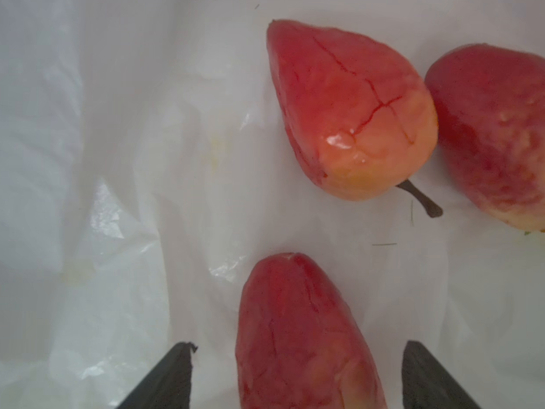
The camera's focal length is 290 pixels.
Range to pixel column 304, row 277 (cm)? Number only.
10.4
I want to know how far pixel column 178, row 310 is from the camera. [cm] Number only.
13.9
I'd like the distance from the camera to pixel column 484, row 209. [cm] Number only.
12.1
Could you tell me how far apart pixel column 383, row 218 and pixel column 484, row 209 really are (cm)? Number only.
4.0
